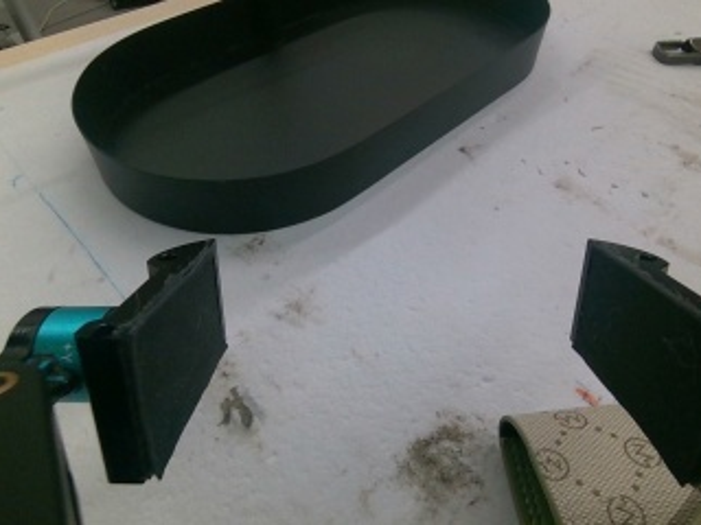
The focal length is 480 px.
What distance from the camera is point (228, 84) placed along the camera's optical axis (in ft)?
0.92

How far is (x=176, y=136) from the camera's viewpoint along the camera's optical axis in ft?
0.81

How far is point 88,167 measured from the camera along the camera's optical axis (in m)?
0.23

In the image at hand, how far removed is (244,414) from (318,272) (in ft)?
0.21

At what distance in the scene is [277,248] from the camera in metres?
0.20

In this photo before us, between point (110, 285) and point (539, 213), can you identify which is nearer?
point (110, 285)

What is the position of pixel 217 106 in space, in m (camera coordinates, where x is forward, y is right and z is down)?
(0.265, -0.074, -0.088)

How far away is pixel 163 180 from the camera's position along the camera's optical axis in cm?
18.4

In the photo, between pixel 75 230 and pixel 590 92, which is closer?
pixel 75 230

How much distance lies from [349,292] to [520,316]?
0.215ft

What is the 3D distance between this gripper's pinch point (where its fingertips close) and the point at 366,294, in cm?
7.3

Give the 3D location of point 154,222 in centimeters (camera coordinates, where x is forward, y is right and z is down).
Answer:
(20.7, -8.6, -1.8)

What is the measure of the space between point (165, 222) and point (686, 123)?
0.29 m

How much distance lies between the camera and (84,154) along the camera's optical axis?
0.24 meters

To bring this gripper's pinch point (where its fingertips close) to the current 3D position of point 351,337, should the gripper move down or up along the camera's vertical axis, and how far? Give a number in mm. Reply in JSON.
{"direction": "down", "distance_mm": 21}

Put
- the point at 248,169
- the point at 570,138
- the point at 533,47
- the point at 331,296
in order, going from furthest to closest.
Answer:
the point at 533,47 > the point at 570,138 > the point at 248,169 > the point at 331,296

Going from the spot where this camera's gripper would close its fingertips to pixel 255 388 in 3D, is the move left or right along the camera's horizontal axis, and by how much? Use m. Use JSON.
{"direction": "left", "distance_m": 0.043}

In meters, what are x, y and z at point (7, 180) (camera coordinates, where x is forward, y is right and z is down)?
(0.225, -0.163, -0.039)

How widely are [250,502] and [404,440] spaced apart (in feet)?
0.16

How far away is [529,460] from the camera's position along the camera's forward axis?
136 mm

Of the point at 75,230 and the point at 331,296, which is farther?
the point at 75,230

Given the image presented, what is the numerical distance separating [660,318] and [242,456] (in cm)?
11.6

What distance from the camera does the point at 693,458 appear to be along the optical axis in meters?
0.07

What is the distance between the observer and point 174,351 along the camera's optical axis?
8.0 cm

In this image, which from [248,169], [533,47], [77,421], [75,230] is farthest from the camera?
[533,47]

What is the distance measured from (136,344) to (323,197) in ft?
0.47

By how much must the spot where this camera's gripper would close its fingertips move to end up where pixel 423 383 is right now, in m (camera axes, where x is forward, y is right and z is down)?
(0.047, 0.013, 0.035)
